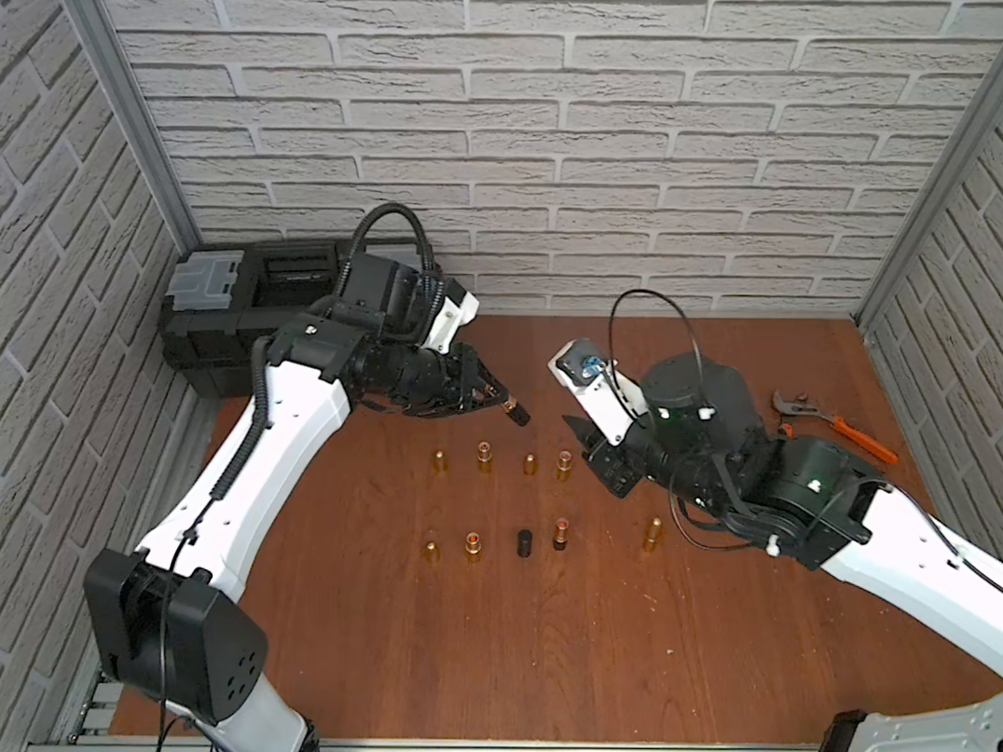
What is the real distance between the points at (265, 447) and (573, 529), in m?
0.576
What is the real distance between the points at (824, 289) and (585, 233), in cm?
46.3
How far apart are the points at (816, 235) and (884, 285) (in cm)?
16.4
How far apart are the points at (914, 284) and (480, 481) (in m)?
0.801
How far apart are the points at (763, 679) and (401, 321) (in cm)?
62.9
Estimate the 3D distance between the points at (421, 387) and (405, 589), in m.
0.373
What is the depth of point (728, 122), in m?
0.987
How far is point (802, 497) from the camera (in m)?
0.460
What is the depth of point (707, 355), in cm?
117.4
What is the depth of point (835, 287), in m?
1.231
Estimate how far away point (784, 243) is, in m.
1.159
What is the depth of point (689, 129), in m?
0.995
